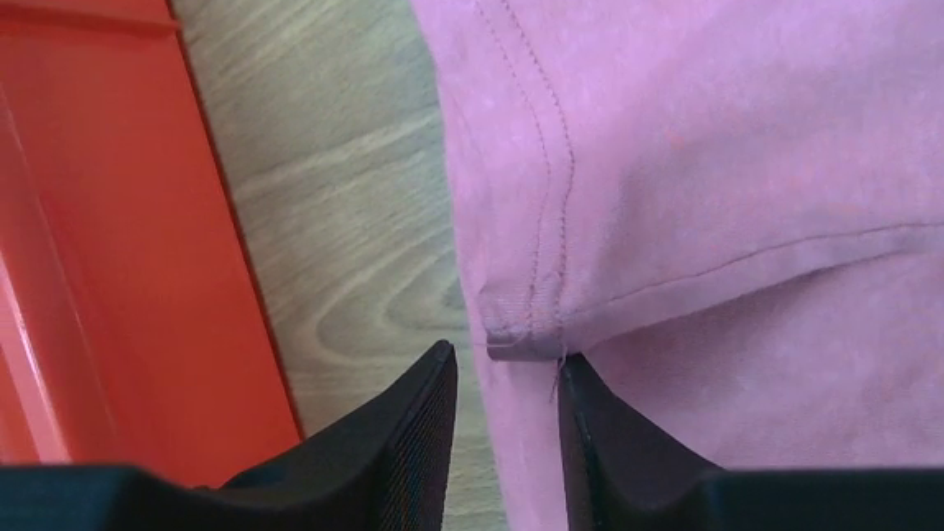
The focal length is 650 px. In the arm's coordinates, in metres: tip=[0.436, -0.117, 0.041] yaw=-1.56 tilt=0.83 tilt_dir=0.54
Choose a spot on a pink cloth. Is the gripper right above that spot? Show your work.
Pink cloth: pixel (747, 102)
Going straight down, the gripper lands at: (510, 353)
Error right in the picture: about 0.051 m
Error up in the picture: about 0.055 m
Picture right, in the arm's axes = (cos(yaw), sin(yaw)) = (cos(-1.56), sin(-1.56)) = (0.011, -1.000)
Picture up, in the arm's axes = (-sin(yaw), cos(yaw)) = (1.000, 0.011)
Move = error right * picture right + error up * picture up = 0.051 * (0.011, -1.000) + 0.055 * (1.000, 0.011) = (0.056, -0.050) m
New position = tip + move = (0.436, -0.117) + (0.056, -0.050) = (0.492, -0.167) m
Length of the move = sqrt(0.056^2 + (-0.050)^2) = 0.075 m
Lined up (within 0.02 m)? 0.075 >= 0.02, so no
